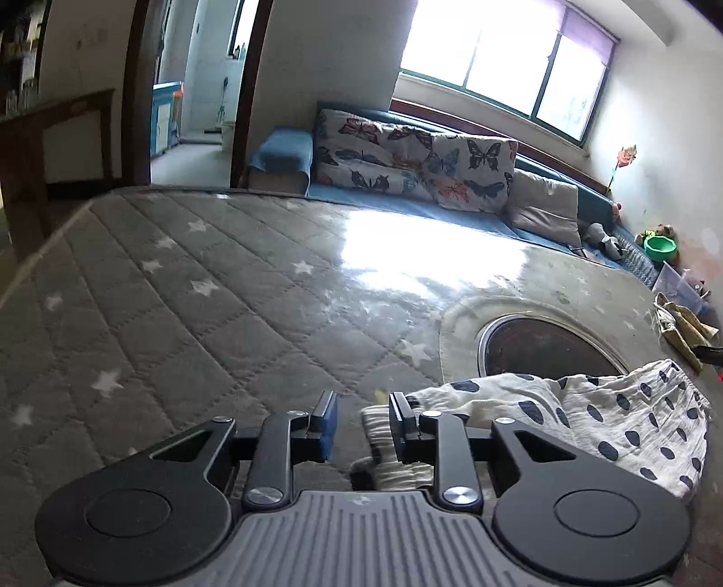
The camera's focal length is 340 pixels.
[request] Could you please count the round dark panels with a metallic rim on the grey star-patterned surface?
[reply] There is one round dark panel on the surface.
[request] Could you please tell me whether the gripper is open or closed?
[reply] It is open.
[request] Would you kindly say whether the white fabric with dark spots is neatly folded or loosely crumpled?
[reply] The spotted white fabric is loosely crumpled.
[request] Is pixel column 280, row 540 nearer than 3 centimetres to the camera or not?
[reply] nope
[request] What is the direct line distance between the grey quilted star-pattern mattress at pixel column 204, row 307 and the doorway at pixel column 190, row 90?
[reply] 406.8 centimetres
